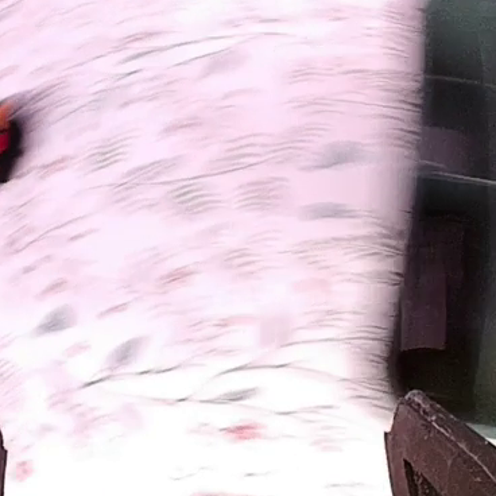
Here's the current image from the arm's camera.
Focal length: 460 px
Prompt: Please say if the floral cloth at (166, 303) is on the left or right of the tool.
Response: left

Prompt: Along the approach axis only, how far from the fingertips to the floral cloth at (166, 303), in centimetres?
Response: 17.1 cm

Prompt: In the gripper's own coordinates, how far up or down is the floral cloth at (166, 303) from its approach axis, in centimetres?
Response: down by 10.1 cm

